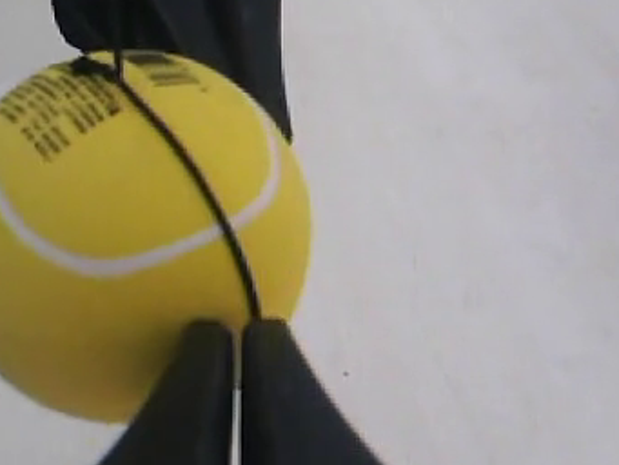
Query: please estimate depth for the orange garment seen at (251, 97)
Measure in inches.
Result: I don't see any orange garment in this image.
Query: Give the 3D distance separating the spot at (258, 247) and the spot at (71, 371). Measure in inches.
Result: Measured point to point, the spot at (258, 247) and the spot at (71, 371) are 1.1 in apart.
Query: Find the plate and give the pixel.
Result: I'd need a view that shows the plate, and this one doesn't.
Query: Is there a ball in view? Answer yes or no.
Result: Yes
